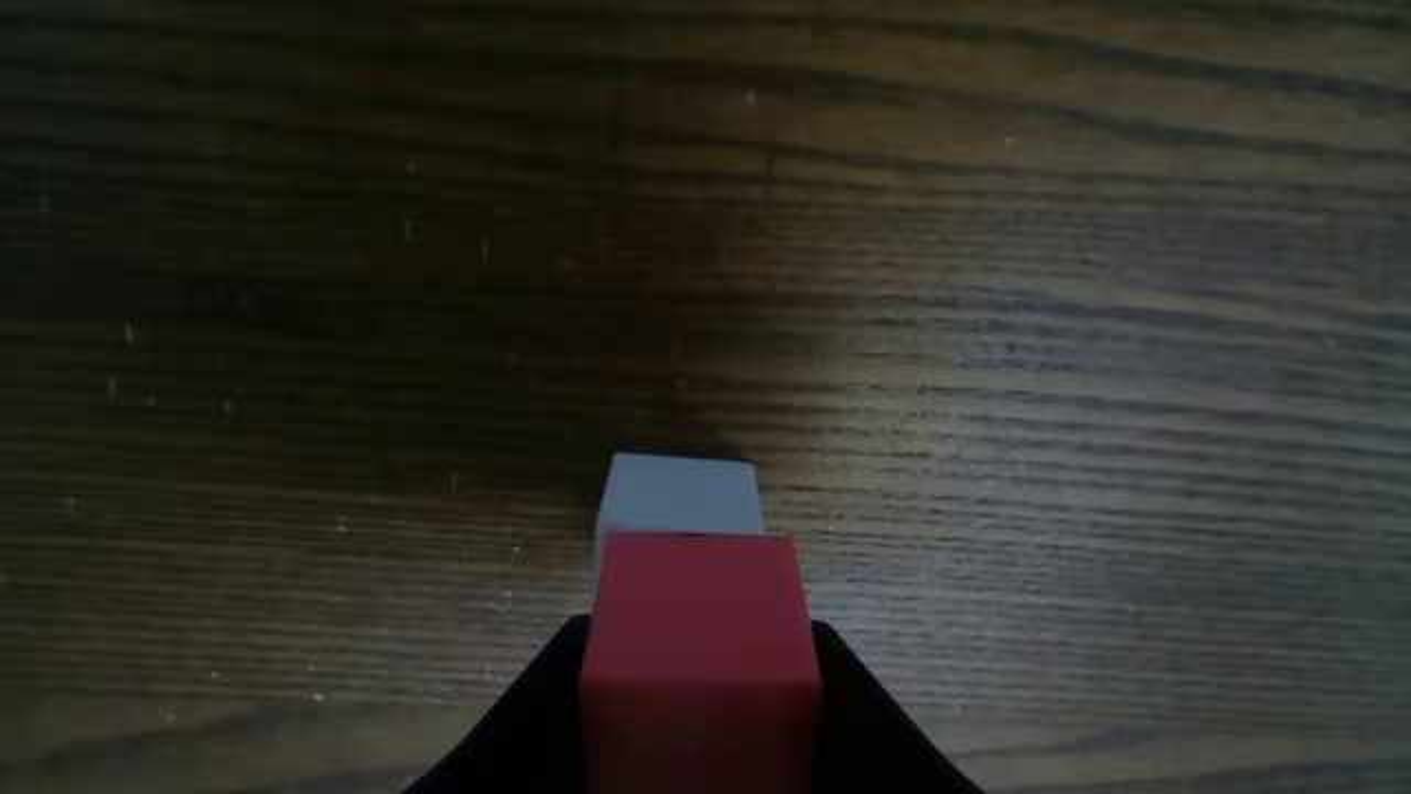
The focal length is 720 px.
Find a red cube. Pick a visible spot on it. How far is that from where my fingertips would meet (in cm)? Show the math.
Where the fingertips would meet: pixel (691, 663), depth ≈ 9.6 cm
Red cube: pixel (697, 680), depth ≈ 7.6 cm
Ahead = object depth - fingertip depth = 7.6 - 9.6 = -2.0 cm
Right of the fingertips ≈ 0.1 cm
Down from the fingertips ≈ -0.6 cm
Straight-line distance = √(ahead² + right² + down²) = √((-2.0)² + 0.1² + (-0.6)²) = 2.1 cm
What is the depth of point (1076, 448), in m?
0.131
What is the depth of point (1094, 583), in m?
0.139
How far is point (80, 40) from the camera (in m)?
0.110
